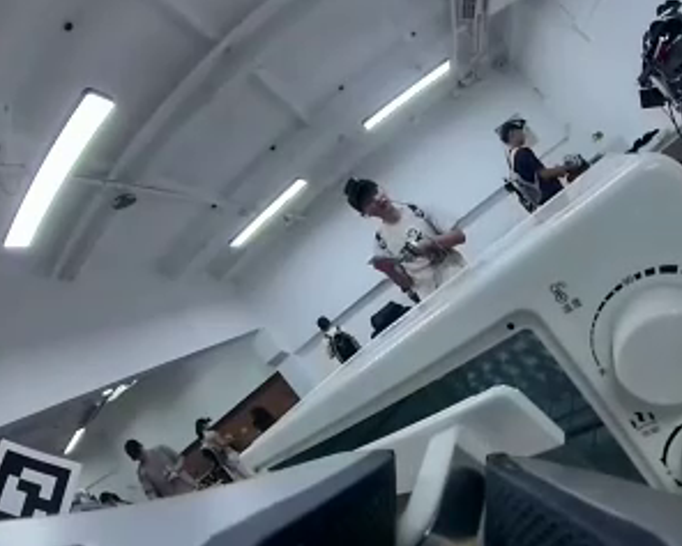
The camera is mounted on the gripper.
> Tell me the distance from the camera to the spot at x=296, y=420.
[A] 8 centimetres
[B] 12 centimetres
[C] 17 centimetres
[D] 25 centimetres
[D] 25 centimetres
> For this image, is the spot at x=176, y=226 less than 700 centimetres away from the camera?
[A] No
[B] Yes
[B] Yes
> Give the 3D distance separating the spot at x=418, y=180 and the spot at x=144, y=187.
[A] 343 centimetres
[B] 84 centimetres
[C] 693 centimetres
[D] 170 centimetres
[A] 343 centimetres
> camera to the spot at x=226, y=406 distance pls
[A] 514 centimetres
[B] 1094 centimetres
[A] 514 centimetres
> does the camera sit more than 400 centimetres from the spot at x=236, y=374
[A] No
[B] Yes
[B] Yes
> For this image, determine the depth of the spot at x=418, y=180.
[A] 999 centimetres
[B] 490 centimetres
[B] 490 centimetres
